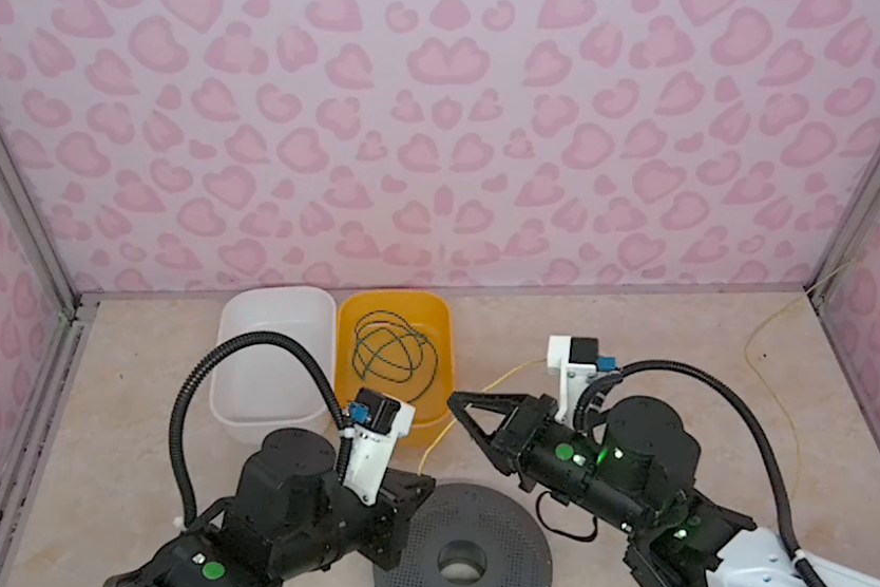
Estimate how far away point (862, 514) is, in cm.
99.5
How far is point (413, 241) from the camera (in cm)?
119.7
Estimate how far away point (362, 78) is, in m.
1.000
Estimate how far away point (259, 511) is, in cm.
57.2
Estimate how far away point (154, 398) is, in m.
1.120
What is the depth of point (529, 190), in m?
1.129
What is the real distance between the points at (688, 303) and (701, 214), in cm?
14.2
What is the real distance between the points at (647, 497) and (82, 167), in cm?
87.2
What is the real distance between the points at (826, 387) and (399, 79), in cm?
73.9
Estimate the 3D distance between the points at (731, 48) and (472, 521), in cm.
65.6
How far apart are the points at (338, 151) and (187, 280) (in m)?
0.347
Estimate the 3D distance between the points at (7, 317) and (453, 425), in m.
0.730
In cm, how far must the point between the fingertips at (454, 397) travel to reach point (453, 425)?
3.0
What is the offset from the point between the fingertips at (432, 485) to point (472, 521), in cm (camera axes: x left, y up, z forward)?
-5.2, -6.5, 15.2
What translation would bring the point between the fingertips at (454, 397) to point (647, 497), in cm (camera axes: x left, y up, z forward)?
-14.0, -7.1, -14.5
